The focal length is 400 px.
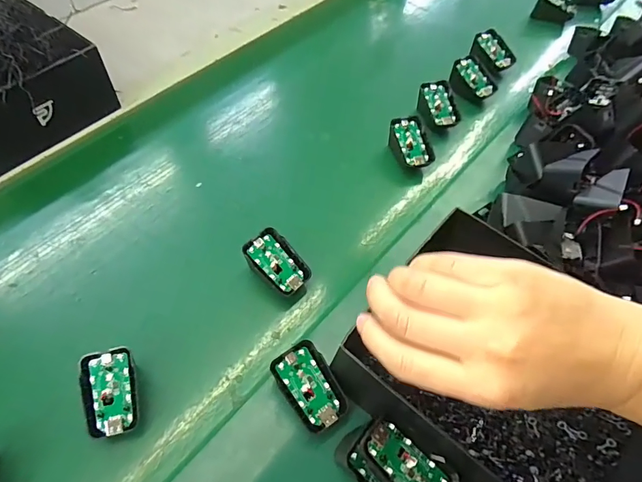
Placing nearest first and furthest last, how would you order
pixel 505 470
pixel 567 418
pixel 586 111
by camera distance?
pixel 505 470
pixel 567 418
pixel 586 111

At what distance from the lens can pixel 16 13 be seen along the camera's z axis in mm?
397

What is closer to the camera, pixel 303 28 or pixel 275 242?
pixel 275 242

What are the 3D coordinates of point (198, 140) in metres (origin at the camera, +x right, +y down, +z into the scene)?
(-0.177, -0.143, 0.563)

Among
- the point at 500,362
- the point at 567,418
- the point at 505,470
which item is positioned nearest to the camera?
the point at 500,362

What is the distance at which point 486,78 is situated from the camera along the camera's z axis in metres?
0.603

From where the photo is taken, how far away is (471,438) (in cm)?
32.5

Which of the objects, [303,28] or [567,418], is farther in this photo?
[303,28]

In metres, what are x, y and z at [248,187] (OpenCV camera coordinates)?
(-0.117, -0.084, 0.632)

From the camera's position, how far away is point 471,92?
598 millimetres

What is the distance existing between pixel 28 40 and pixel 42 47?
17mm

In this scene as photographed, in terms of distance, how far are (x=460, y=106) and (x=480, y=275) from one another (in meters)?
0.472

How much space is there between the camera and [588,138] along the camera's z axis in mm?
487

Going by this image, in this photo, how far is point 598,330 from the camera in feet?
0.639

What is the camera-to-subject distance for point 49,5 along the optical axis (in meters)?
0.565

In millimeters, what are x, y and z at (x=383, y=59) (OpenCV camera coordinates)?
(107, -317, 726)

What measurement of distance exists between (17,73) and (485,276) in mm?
484

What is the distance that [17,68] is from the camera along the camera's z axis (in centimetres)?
39.5

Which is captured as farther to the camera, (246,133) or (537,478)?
(246,133)

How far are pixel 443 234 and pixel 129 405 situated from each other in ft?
1.037

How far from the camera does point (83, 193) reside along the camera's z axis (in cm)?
46.2

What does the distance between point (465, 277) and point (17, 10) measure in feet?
1.668

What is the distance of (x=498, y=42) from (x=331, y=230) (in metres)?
0.383
